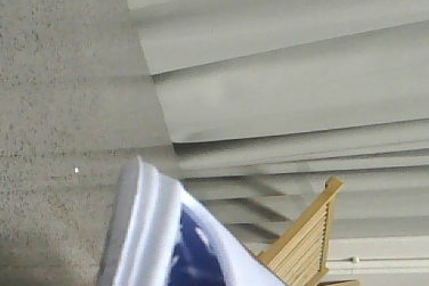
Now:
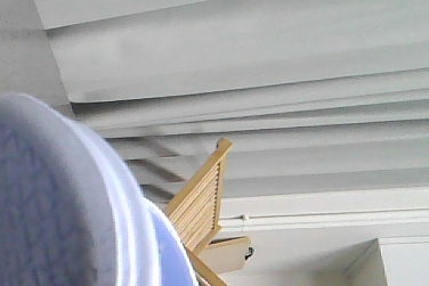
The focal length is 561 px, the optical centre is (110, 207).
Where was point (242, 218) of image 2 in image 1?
[352, 260]
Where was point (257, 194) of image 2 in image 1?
[368, 236]
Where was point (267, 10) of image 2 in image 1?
[382, 48]
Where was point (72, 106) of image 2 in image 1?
[174, 146]
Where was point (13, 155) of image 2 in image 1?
moved
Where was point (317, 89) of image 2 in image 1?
out of view
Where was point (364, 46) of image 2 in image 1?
out of view
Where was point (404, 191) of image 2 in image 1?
out of view
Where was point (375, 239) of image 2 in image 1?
out of view
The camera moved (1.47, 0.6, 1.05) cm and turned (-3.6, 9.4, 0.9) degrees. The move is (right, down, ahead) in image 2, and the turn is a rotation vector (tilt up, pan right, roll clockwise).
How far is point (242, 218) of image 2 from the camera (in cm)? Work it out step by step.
Same point in image 1: (352, 260)
Lens distortion: small
Without the rotation = (352, 260) rotated by (3.6, -9.4, -0.9) degrees = (249, 220)
Disparity in x = 249 - 242 = 7 px, too small to triangulate
Depth: about 143.8 cm
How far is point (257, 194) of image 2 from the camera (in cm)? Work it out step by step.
Same point in image 1: (368, 236)
Lens distortion: small
Without the rotation = (368, 236) rotated by (3.6, -9.4, -0.9) degrees = (263, 197)
Disparity in x = 263 - 257 = 6 px, too small to triangulate
Depth: about 130.8 cm
